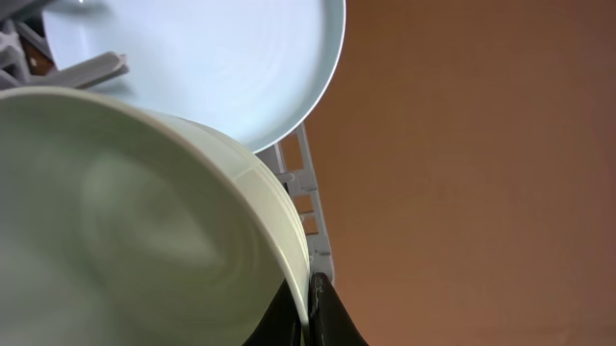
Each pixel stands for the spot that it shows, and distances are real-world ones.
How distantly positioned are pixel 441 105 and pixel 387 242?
0.24 m

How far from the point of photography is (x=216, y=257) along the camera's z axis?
13.4 cm

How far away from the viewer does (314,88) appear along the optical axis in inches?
7.97

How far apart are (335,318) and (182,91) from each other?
19.3 centimetres

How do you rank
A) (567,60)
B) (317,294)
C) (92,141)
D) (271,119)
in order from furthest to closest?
(567,60) > (271,119) > (92,141) > (317,294)

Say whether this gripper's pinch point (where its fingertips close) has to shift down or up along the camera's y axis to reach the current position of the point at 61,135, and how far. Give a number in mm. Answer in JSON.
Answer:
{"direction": "up", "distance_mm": 47}

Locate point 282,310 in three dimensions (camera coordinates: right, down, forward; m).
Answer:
(-0.005, 0.030, 0.067)

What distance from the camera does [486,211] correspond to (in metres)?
0.47

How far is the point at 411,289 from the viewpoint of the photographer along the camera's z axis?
0.51 m

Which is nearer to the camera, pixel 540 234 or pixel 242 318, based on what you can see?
pixel 242 318

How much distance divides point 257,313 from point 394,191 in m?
0.41

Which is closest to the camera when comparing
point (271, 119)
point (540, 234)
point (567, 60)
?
point (271, 119)

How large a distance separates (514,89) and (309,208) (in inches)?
13.57

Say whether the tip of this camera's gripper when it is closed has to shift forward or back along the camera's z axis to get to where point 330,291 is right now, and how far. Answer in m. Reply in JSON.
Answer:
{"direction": "back", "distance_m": 0.018}

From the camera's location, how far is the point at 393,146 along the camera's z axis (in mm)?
506

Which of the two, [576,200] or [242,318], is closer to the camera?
[242,318]

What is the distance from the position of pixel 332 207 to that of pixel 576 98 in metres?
0.38

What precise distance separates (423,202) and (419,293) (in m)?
0.15

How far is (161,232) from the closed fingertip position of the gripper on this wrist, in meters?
0.07

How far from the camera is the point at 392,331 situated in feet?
1.73

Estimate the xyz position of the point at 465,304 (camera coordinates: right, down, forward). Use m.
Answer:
(0.257, 0.212, 0.496)

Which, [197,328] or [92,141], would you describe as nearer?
[92,141]

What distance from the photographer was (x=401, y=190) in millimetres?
508

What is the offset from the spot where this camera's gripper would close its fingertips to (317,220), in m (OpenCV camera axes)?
(0.018, 0.034, 0.350)

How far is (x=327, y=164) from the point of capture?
0.53 m

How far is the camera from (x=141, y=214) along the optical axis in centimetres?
13.2

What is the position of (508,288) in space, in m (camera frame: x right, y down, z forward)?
(0.315, 0.180, 0.478)
